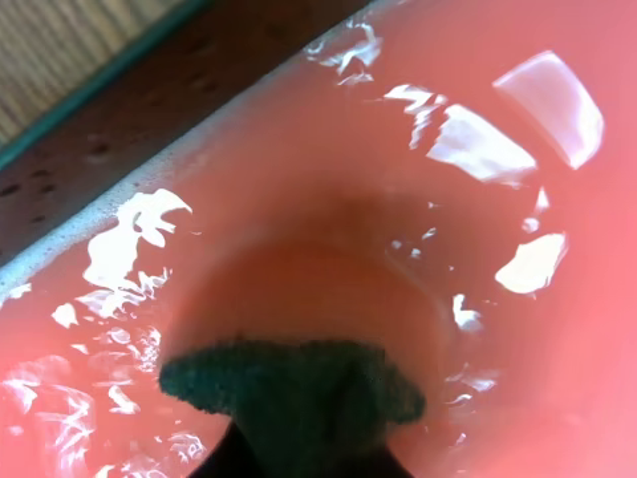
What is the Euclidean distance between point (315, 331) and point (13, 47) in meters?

0.078m

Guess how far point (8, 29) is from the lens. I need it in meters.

0.075m

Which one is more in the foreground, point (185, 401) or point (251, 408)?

point (251, 408)

